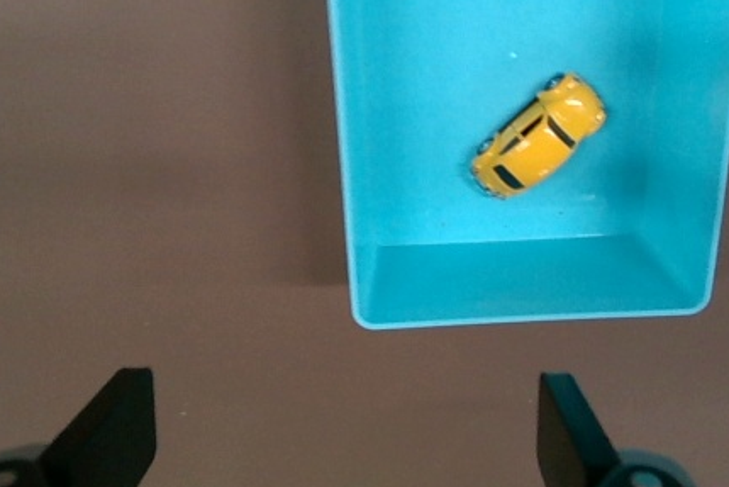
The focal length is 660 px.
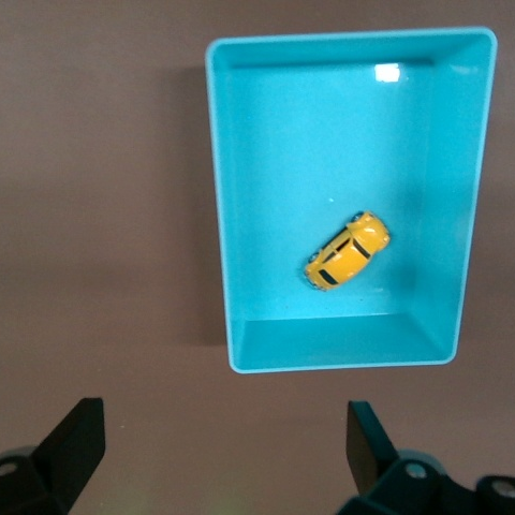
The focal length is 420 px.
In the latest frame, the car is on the right.
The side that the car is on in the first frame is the right.
